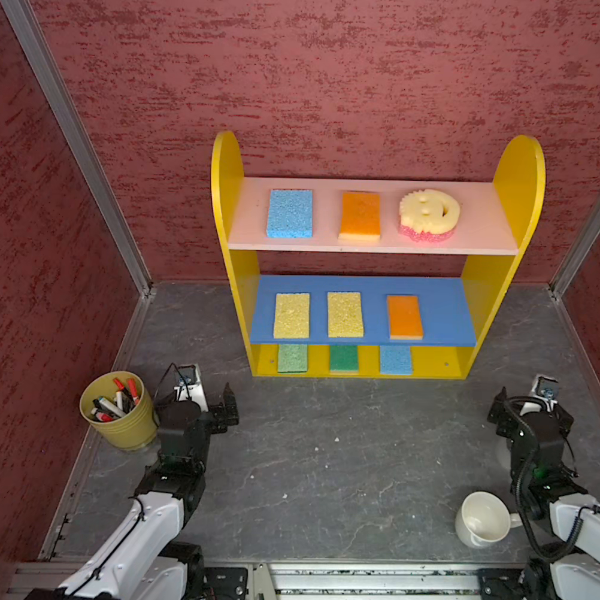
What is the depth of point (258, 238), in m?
0.737
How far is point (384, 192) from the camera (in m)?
0.831
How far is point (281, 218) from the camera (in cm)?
74.8
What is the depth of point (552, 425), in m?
0.668
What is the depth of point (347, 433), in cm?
95.0
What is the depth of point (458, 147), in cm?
95.2
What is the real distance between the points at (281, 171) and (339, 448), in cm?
63.5
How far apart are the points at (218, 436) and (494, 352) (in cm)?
70.1
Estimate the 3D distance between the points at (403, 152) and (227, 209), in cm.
41.7
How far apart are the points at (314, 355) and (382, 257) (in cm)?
35.5
